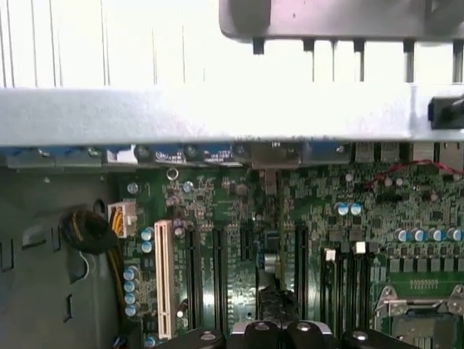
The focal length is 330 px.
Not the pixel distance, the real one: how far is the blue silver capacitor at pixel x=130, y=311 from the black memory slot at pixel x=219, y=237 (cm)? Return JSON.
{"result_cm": 8.6}
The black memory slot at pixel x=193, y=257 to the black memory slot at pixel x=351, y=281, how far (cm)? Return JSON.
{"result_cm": 12.1}
